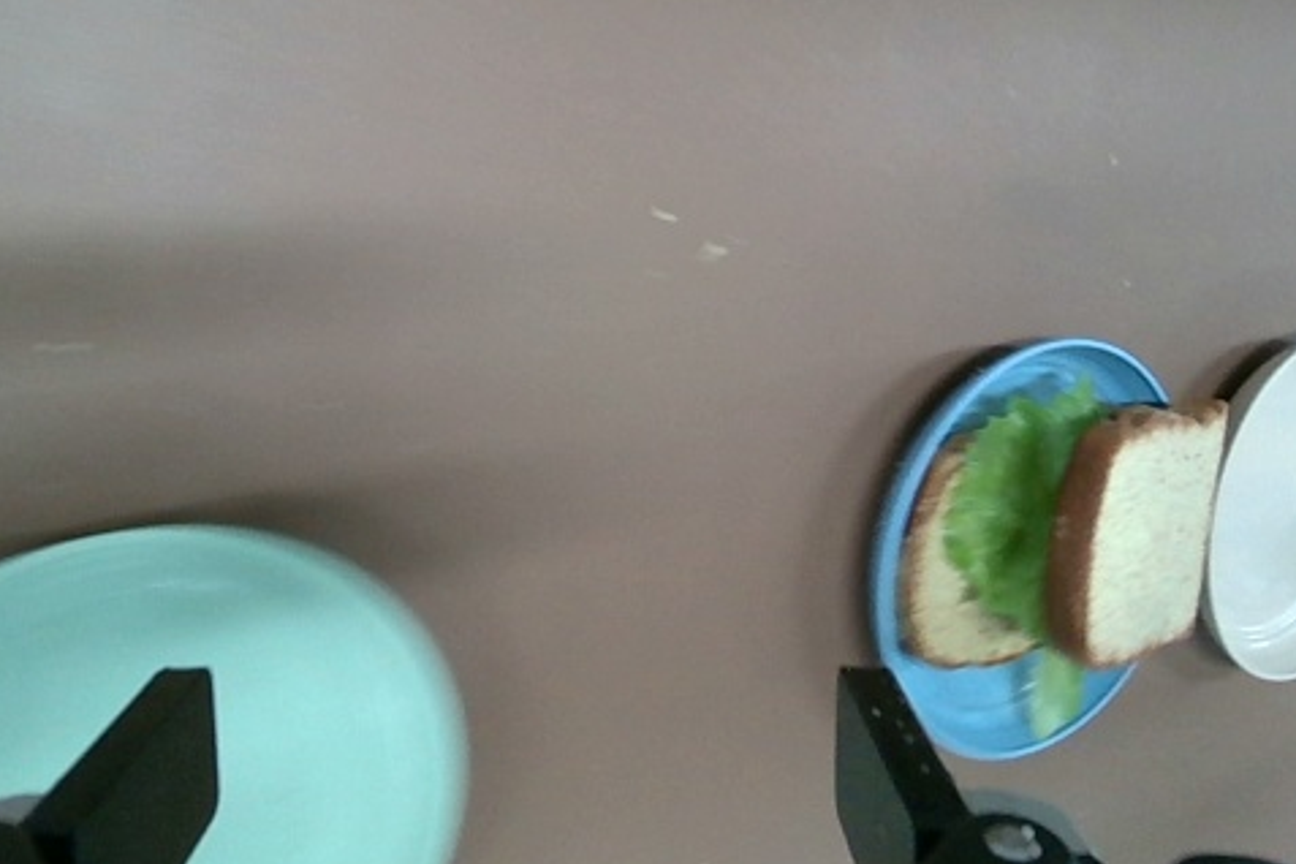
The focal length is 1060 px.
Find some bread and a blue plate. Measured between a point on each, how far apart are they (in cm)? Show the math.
Bread: at (1134, 523), depth ≈ 44.3 cm
Blue plate: at (971, 713), depth ≈ 49.0 cm
Offset in the image plane ≈ 11.2 cm
Depth offset = 49.0 - 44.3 = 4.7 cm
Straight-line distance = sqrt(offset in the image plane^2 + depth offset^2) = sqrt(11.2^2 + 4.7^2) = 12.1 cm
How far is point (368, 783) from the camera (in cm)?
34.7
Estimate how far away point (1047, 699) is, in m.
0.51
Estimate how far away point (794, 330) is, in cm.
42.2
